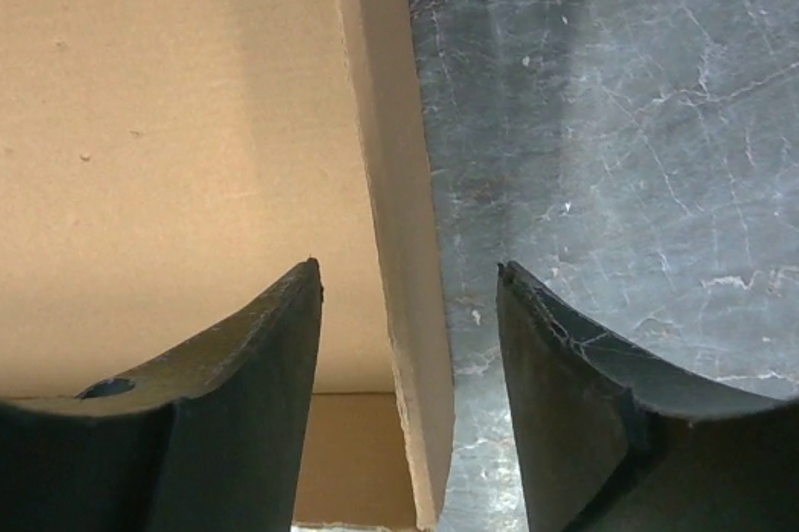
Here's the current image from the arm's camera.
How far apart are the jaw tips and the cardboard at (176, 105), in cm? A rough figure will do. approx. 10 cm
